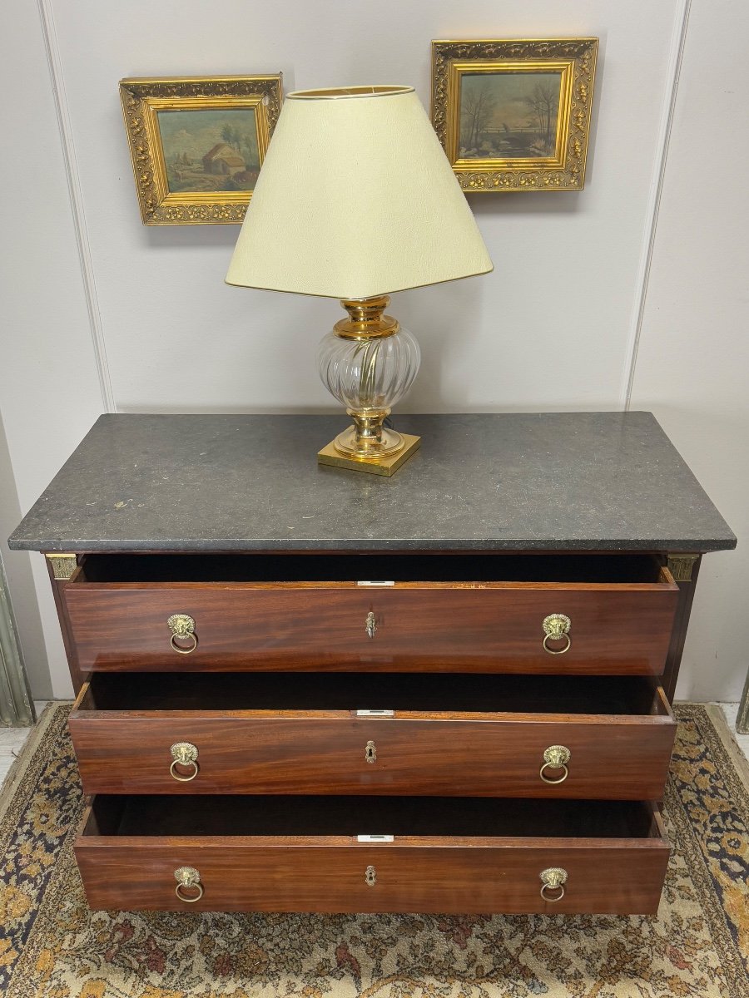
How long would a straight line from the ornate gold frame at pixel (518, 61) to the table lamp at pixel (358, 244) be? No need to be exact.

My estimate is 56 cm.

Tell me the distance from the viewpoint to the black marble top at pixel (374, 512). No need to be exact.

Close to 219 cm.

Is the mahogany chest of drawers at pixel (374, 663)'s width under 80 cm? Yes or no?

no

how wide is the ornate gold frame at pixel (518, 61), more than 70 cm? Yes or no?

no

